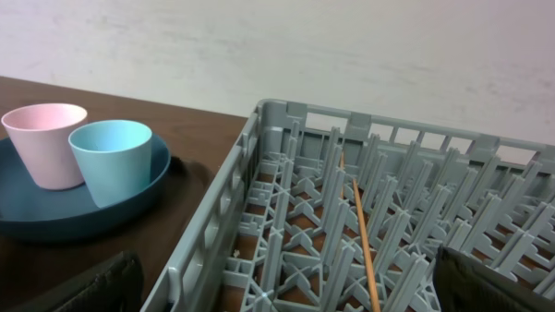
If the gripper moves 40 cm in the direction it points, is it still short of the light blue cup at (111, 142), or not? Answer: No
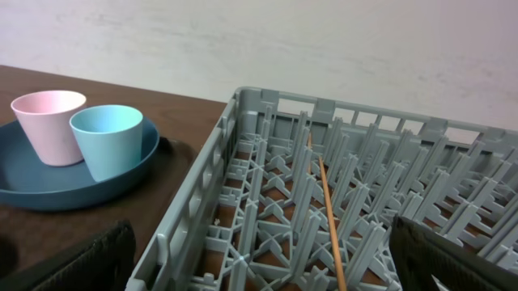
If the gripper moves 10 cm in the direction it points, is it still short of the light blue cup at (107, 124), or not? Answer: Yes
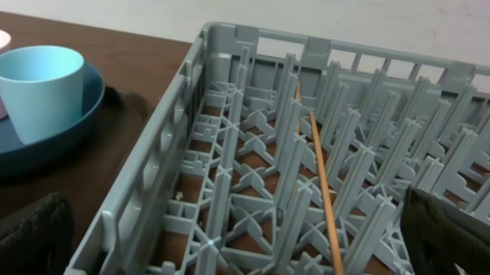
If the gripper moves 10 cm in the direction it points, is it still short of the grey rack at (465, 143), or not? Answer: Yes
